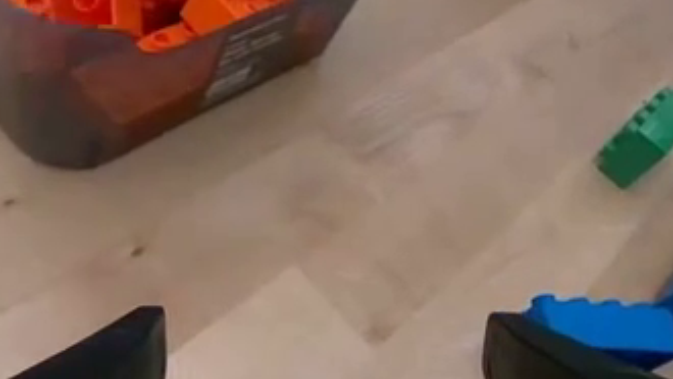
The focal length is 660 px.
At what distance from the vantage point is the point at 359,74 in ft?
1.170

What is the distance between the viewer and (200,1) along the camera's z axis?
0.275 metres

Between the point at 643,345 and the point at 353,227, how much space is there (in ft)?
0.411

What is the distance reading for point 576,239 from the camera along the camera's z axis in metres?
0.342

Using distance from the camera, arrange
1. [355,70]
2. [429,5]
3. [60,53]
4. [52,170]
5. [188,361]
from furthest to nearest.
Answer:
[429,5]
[355,70]
[52,170]
[188,361]
[60,53]

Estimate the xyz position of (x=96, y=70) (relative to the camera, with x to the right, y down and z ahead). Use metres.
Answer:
(-0.081, -0.040, 0.220)

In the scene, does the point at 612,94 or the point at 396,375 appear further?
the point at 612,94

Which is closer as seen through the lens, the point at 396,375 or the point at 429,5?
the point at 396,375

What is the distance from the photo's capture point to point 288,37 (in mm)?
299

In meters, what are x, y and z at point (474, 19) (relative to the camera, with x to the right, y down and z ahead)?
(0.083, -0.104, 0.425)

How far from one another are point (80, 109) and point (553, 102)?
0.276 metres

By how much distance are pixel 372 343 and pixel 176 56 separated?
13.4cm

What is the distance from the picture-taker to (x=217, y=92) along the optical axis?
0.292 metres

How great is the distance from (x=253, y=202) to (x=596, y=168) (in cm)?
20.3

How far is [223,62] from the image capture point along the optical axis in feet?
0.893

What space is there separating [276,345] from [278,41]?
5.20 inches

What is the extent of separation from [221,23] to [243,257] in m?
0.096

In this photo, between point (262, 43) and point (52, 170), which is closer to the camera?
point (52, 170)

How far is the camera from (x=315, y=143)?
31.7cm

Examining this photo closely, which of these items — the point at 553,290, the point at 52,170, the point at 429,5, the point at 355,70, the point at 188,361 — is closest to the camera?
the point at 188,361

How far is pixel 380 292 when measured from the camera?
0.920ft

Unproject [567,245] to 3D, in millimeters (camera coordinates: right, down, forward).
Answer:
(113, 28, 338)

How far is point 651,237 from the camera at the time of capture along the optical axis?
363 mm
